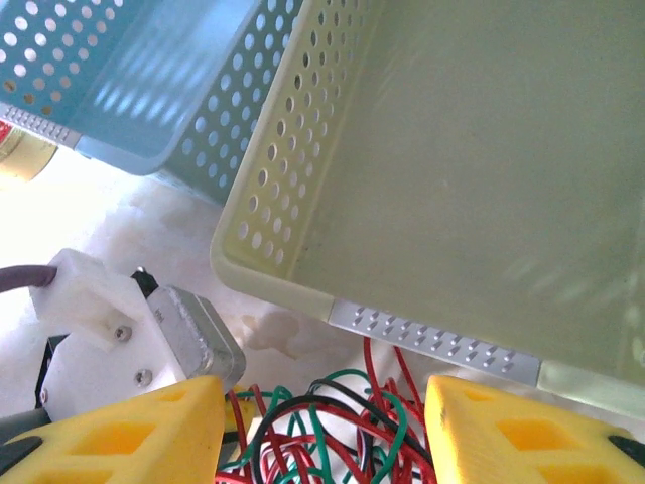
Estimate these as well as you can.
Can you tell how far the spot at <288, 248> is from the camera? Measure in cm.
24.9cm
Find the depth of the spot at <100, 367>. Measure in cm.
13.9cm
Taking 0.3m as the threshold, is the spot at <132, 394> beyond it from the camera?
no
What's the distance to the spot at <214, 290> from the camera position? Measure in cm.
27.1cm
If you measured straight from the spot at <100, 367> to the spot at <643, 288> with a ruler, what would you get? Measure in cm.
25.3cm
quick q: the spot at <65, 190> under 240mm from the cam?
no
